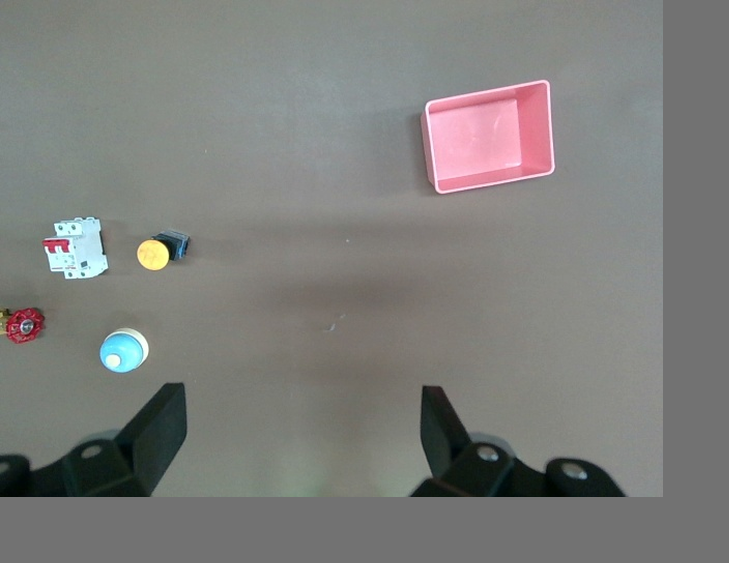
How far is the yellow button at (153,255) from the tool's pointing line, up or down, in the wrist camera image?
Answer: 14 millimetres up
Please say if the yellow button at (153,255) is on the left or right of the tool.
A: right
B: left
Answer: B
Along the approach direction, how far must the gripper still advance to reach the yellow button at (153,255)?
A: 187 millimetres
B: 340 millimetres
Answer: B
